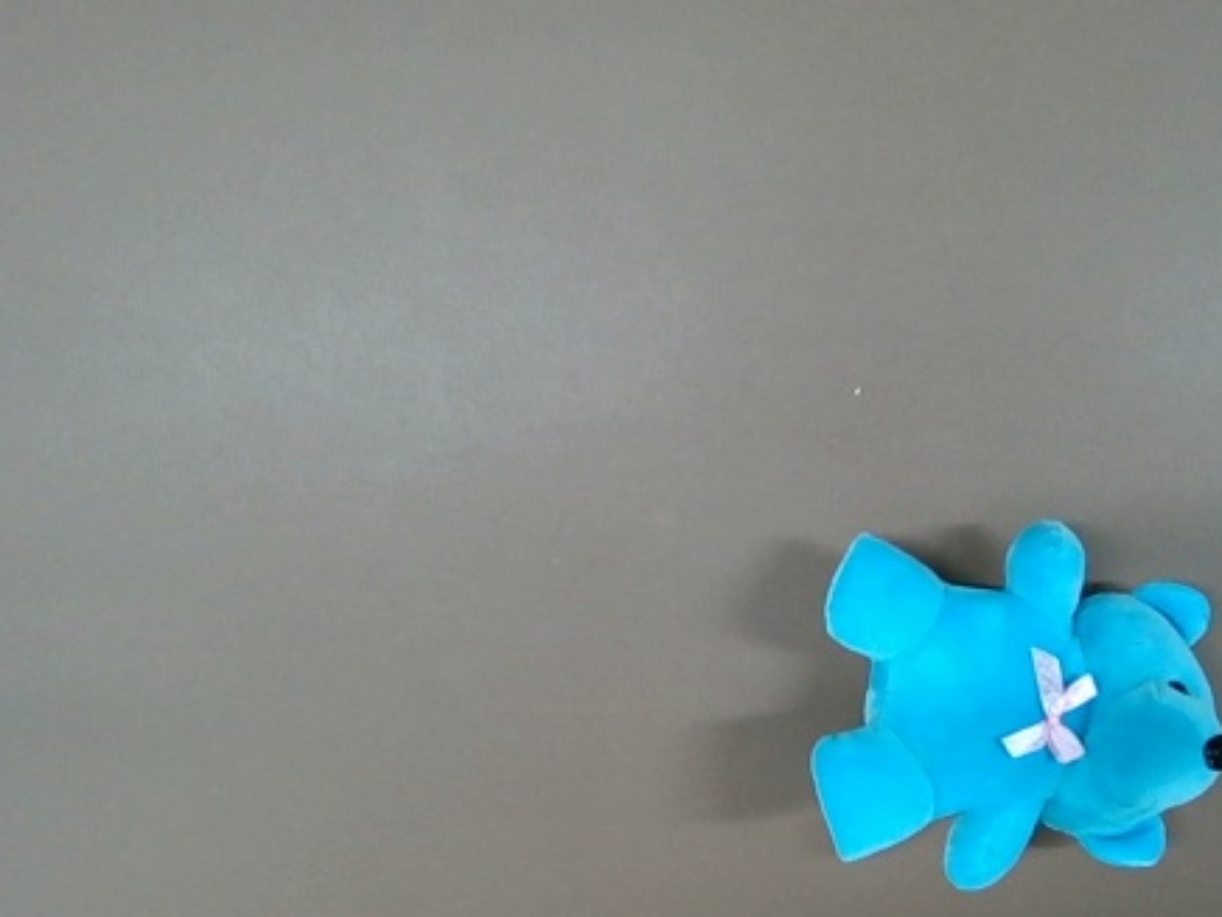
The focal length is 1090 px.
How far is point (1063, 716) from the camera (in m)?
0.512
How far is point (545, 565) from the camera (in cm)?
54.7
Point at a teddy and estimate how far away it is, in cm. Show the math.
Position in the image: (1018, 710)
Edge pixels: (865, 718), (1212, 687)
Size in the image = √((1212 − 865)² + (718 − 687)²) = 348 px
Actual size ≈ 16.0 cm
Distance from the camera = focal length × actual size / size in the image = 1090 × 16.0 / 348 = 50.1 cm
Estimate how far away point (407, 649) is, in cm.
55.6
